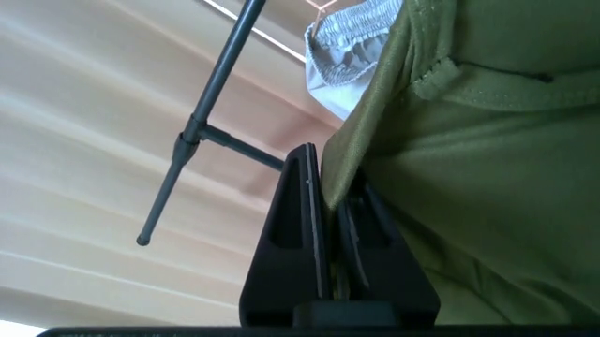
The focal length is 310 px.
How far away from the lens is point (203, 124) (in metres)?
0.461

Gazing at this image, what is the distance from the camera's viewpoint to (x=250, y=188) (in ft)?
2.870

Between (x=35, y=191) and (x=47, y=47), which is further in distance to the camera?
(x=35, y=191)

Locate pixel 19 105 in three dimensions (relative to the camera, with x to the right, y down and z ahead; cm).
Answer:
(-60.0, -14.2, 65.7)

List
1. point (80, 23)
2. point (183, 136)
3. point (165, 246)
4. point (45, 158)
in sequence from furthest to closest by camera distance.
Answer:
point (165, 246)
point (45, 158)
point (80, 23)
point (183, 136)

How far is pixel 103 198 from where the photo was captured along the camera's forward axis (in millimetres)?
829

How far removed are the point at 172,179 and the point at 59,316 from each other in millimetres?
908

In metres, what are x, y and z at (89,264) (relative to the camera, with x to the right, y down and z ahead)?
(-0.647, 0.294, 0.949)

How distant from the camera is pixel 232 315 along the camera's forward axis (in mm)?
1198

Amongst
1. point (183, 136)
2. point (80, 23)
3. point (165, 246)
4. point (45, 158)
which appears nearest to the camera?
point (183, 136)

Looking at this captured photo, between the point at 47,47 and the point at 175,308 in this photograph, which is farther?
the point at 175,308

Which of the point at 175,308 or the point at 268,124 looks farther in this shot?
the point at 175,308

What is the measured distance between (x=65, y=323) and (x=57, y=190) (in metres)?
0.561

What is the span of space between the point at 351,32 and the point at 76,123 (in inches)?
25.78

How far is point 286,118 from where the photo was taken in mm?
760

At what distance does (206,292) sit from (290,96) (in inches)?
31.23

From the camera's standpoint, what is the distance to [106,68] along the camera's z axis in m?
0.638

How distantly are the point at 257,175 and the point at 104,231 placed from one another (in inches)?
19.04

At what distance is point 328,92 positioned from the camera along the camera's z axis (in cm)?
54.8

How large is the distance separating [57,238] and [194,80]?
0.634 metres

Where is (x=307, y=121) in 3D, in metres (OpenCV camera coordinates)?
(0.029, -0.125, 0.776)

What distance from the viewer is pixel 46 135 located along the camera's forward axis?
70.5 cm

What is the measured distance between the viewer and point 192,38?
62.8 centimetres
